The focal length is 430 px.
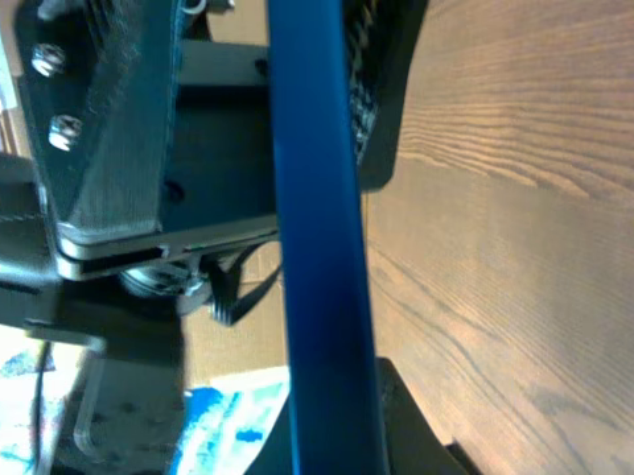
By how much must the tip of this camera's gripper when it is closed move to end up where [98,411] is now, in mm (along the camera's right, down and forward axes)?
(-100, 42, 98)

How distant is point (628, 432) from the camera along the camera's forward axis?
0.332 m

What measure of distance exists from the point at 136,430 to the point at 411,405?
0.175m

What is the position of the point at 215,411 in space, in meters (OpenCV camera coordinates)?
(-0.215, 0.371, 0.925)

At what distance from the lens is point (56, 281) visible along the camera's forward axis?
0.616 feet

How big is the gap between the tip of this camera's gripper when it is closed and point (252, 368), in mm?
855

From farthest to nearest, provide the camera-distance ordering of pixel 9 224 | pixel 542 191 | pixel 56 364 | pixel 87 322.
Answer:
1. pixel 56 364
2. pixel 542 191
3. pixel 87 322
4. pixel 9 224

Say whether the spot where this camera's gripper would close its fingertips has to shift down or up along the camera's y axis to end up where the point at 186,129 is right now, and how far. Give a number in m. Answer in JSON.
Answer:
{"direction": "up", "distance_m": 0.066}

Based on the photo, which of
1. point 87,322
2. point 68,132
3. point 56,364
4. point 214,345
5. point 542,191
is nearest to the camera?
point 68,132

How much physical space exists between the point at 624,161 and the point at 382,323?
0.579 m

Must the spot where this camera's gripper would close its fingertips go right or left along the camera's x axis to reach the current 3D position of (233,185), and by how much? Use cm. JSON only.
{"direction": "left", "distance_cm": 2.8}

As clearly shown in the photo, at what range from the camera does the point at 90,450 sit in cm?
19.8

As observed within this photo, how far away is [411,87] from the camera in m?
0.631

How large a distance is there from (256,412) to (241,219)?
3.021 ft

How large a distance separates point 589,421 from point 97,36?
0.449m

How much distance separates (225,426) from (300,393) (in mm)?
986

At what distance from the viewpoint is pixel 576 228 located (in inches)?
14.30

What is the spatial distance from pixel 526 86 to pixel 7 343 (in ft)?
2.886

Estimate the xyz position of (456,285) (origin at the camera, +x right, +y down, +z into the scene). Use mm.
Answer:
(186, 64, 563)

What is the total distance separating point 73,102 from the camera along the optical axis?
9.8 cm

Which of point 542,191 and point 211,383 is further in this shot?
point 211,383

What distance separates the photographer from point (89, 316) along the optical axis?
0.647 feet

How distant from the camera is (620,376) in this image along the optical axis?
334 millimetres

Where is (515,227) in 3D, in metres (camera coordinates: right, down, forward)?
(0.208, -0.010, 0.439)

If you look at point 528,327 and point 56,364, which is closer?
point 528,327

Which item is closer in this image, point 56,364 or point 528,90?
point 528,90

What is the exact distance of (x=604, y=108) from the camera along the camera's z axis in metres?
0.325
